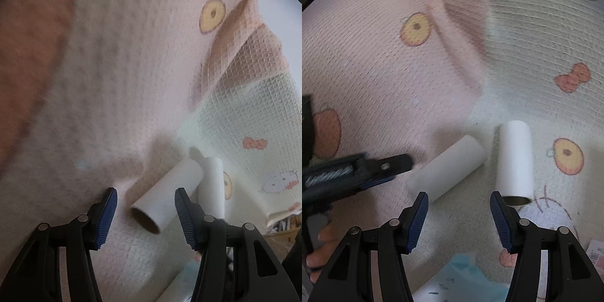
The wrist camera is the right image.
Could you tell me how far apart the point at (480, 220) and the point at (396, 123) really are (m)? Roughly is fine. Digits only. 0.17
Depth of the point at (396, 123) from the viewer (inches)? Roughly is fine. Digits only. 8
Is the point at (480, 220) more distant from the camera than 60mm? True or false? true
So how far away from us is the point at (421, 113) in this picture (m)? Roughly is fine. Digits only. 0.21
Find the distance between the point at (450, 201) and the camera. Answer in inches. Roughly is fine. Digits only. 6
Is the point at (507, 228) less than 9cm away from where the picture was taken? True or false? true
